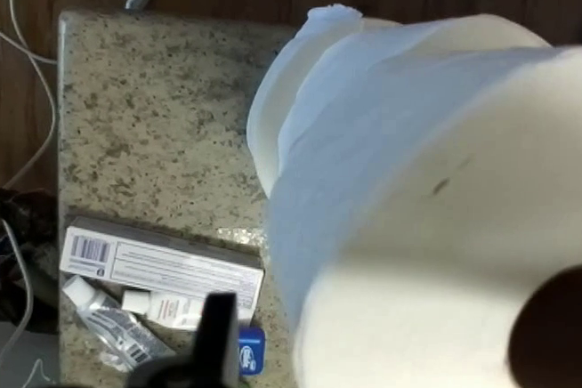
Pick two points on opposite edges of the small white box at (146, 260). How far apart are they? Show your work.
Physical span: about 14.2 cm
Edge pixels: (65, 238), (259, 291)
Span in the image = sqrt((259 - 65)^2 + (291 - 238)^2) = 201 px
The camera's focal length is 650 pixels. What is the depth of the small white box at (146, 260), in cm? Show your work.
Distance = focal length * physical span / span in the image = 650 * 14.2 / 201 = 45.9 cm
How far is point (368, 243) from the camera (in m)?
0.15
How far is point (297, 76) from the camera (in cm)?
35.1
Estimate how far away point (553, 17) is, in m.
1.32
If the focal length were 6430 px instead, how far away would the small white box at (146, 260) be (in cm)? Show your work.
Distance = focal length * physical span / span in the image = 6430 * 14.2 / 201 = 454.3 cm
